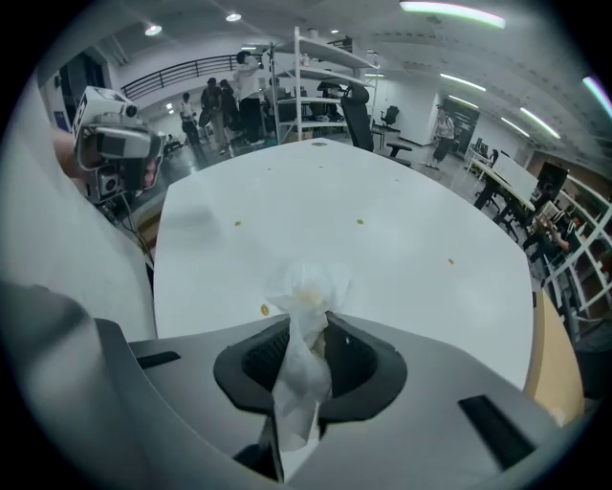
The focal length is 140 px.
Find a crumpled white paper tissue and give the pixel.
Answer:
[298, 374]

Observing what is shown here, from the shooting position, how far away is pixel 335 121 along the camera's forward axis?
6.921 feet

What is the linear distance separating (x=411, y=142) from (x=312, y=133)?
5.44m

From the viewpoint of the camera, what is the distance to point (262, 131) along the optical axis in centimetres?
266.7

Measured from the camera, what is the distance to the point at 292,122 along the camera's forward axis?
178.8cm

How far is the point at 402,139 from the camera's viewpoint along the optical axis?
4.63 metres

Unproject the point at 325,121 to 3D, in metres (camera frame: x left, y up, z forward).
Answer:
(-0.201, 2.021, 1.936)

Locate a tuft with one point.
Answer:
(309, 287)

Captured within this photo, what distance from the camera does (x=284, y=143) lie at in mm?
2147

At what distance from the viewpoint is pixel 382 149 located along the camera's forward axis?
3265 millimetres

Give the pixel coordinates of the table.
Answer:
(382,268)

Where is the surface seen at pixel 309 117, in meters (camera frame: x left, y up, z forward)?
(0.070, 2.274, 2.087)

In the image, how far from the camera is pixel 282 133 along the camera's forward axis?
6.813 ft

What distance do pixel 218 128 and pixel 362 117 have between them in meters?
3.05

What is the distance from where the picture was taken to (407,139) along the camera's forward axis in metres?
4.47
